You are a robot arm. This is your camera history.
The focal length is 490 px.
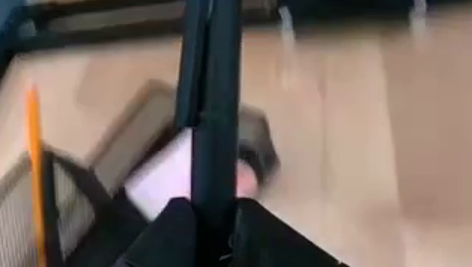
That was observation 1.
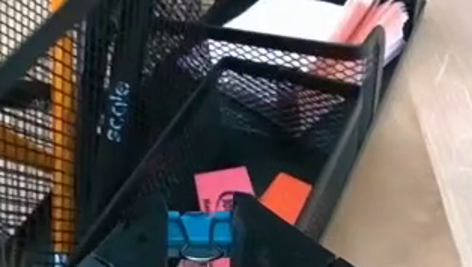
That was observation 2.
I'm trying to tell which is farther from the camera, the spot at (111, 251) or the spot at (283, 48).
The spot at (283, 48).
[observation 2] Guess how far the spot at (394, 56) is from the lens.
229 mm.
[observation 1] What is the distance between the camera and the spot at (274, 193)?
359 mm.
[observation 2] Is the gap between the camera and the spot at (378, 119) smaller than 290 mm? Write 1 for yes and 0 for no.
1
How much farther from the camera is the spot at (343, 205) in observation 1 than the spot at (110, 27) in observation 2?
211 mm.
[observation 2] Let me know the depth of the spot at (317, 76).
170 mm.
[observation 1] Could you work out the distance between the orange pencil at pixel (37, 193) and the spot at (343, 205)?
202 mm.
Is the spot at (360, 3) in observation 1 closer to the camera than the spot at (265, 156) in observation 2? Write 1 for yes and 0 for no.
0
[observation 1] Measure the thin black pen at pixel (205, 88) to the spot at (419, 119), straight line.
308 mm.
